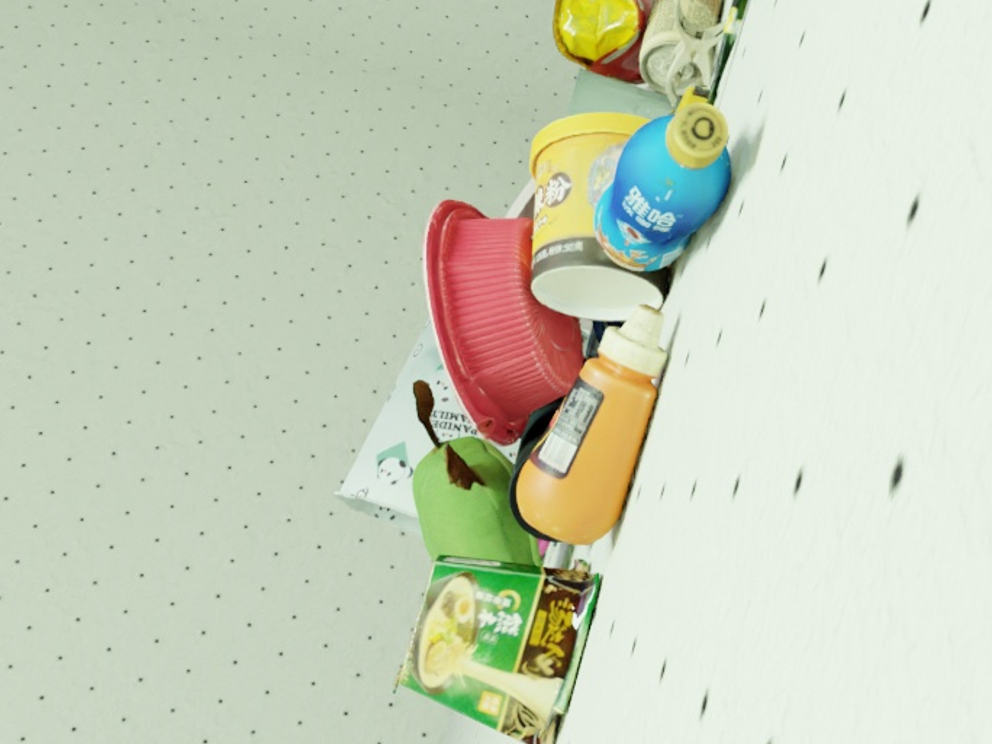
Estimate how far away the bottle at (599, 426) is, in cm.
81.0
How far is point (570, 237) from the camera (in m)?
0.885
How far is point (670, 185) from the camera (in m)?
0.746
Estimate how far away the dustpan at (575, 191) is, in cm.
123.8
